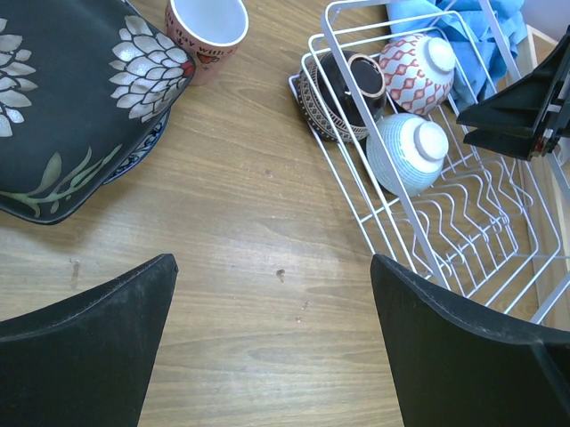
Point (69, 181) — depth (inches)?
9.4 inches
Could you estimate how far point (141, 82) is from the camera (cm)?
28.9 centimetres
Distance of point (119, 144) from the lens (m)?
0.262 metres
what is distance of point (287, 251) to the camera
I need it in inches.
15.2 inches
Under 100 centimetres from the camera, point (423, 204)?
yes
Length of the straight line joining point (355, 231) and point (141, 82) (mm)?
286 millimetres
